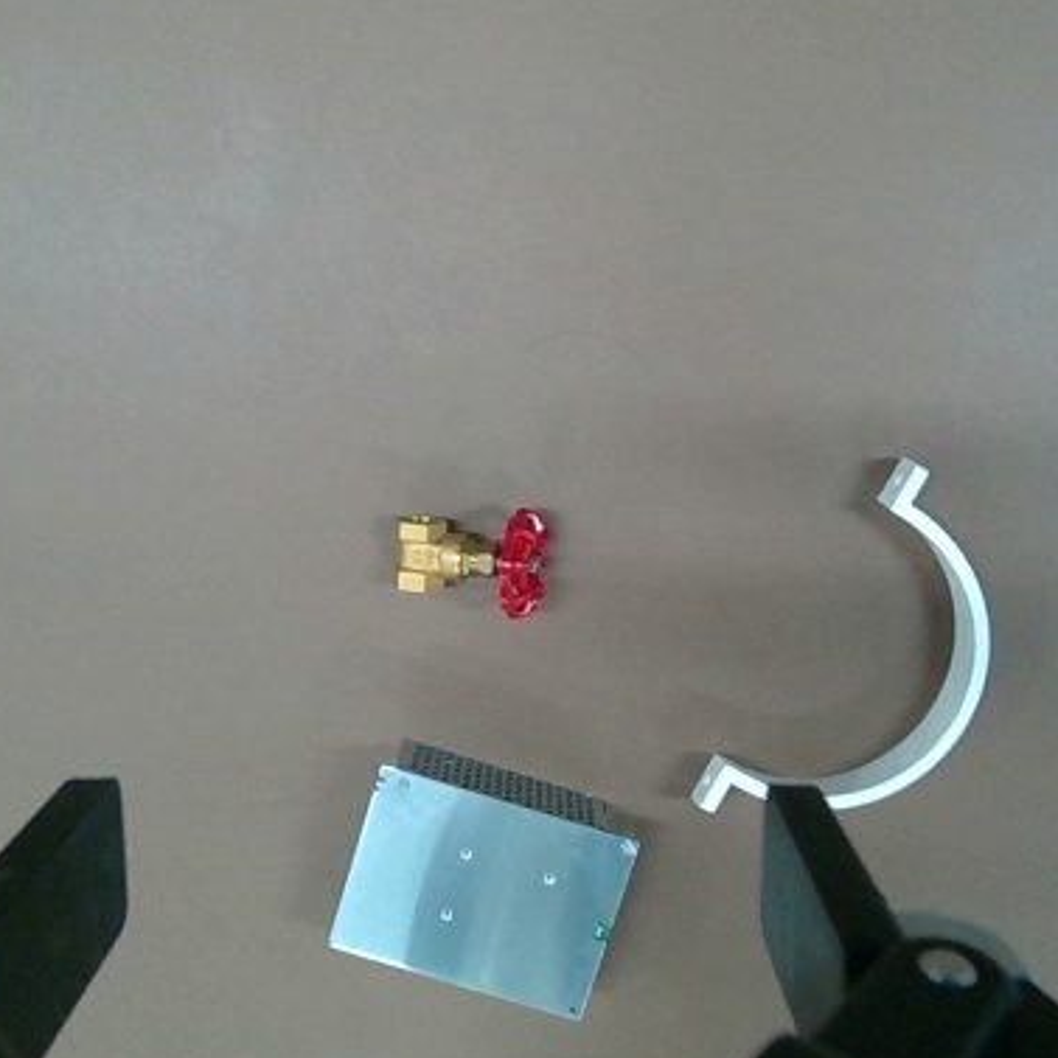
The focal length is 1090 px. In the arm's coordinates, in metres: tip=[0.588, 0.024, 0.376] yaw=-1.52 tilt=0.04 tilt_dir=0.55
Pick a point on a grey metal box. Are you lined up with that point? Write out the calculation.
Grey metal box: pixel (481, 893)
Spot straight below the gripper: (504, 524)
Error right in the picture ≈ -0.015 m
Error up in the picture ≈ -0.180 m
Picture right, in the arm's axes = (cos(yaw), sin(yaw)) = (cos(-1.52), sin(-1.52)) = (0.051, -0.999)
Picture up, in the arm's axes = (-sin(yaw), cos(yaw)) = (0.999, 0.051)
Move = error right · picture right + error up · picture up = -0.015 · (0.051, -0.999) + (-0.180) · (0.999, 0.051) = (-0.181, 0.006) m
Target = tip + move = (0.588, 0.024) + (-0.181, 0.006) = (0.407, 0.030) m
Length of the move = √((-0.181)² + 0.006²) = 0.181 m
Lined up (within 0.02 m)? 0.181 ≥ 0.02, so no
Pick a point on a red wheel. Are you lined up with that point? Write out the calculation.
Red wheel: pixel (526, 562)
Spot straight below the gripper: (504, 524)
Error right in the picture ≈ 0.010 m
Error up in the picture ≈ -0.018 m
Picture right, in the arm's axes = (cos(yaw), sin(yaw)) = (cos(-1.52), sin(-1.52)) = (0.051, -0.999)
Picture up, in the arm's axes = (-sin(yaw), cos(yaw)) = (0.999, 0.051)
Move = error right · picture right + error up · picture up = 0.010 · (0.051, -0.999) + (-0.018) · (0.999, 0.051) = (-0.017, -0.011) m
Target = tip + move = (0.588, 0.024) + (-0.017, -0.011) = (0.571, 0.013) m
Length of the move = √((-0.017)² + (-0.011)²) = 0.02025 m
Lined up (within 0.02 m)? 0.02025 ≥ 0.02, so no
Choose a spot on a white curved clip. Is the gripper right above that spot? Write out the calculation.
White curved clip: pixel (969, 658)
Spot straight below the gripper: (504, 524)
Error right in the picture ≈ 0.224 m
Error up in the picture ≈ -0.071 m
Picture right, in the arm's axes = (cos(yaw), sin(yaw)) = (cos(-1.52), sin(-1.52)) = (0.051, -0.999)
Picture up, in the arm's axes = (-sin(yaw), cos(yaw)) = (0.999, 0.051)
Move = error right · picture right + error up · picture up = 0.224 · (0.051, -0.999) + (-0.071) · (0.999, 0.051) = (-0.060, -0.227) m
Target = tip + move = (0.588, 0.024) + (-0.060, -0.227) = (0.528, -0.203) m
Length of the move = √((-0.060)² + (-0.227)²) = 0.235 m
Lined up (within 0.02 m)? 0.235 ≥ 0.02, so no
